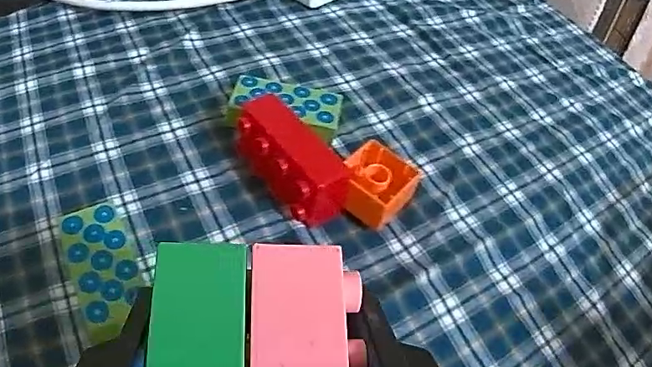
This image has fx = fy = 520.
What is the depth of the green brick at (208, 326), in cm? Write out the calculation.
True size: about 1.9 cm
Edge pixels: (148, 325), (246, 328)
Apparent size = sqrt((246 - 148)^2 + (328 - 325)^2) = 98 px
Depth = focal length * true size / apparent size = 520 * 1.9 / 98 = 10.1 cm
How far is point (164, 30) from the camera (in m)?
0.353
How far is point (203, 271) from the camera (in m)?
0.104
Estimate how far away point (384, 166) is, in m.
0.245
